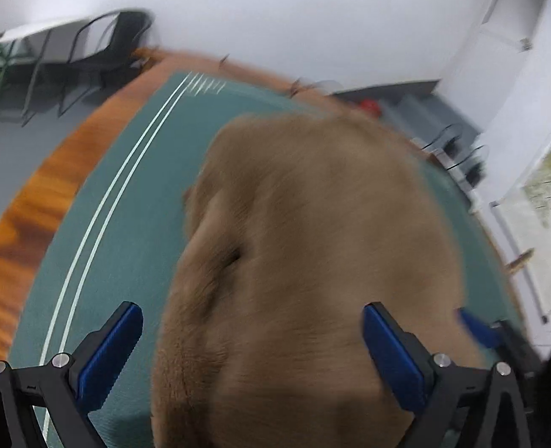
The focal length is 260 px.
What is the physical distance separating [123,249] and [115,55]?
6.096 feet

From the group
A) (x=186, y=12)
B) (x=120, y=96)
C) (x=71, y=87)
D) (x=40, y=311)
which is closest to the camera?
(x=40, y=311)

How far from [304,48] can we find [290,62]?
0.505ft

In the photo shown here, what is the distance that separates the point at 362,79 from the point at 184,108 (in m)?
1.951

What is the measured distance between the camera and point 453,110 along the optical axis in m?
1.595

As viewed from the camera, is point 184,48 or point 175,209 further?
point 184,48

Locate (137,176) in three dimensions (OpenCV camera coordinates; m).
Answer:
(-0.127, -0.045, 0.213)

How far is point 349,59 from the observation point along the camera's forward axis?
5.407 feet

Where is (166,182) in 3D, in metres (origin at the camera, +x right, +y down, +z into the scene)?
(-0.099, -0.039, 0.221)

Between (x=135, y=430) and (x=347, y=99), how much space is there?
88.66 inches

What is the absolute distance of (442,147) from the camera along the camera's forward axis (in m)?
0.704

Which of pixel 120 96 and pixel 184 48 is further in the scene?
pixel 184 48

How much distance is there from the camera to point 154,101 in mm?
314

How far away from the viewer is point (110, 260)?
15.3 centimetres

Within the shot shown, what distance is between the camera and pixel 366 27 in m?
1.441

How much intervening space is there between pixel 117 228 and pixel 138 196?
39mm

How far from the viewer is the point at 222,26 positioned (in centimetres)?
140.8

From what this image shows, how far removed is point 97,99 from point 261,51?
1316 millimetres

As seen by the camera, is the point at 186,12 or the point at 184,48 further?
the point at 184,48

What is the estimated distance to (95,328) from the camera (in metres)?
0.120

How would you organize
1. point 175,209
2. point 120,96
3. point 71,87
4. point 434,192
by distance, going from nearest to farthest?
point 175,209, point 120,96, point 434,192, point 71,87

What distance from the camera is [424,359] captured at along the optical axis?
65mm

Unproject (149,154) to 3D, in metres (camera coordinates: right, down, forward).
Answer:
(-0.128, -0.073, 0.238)
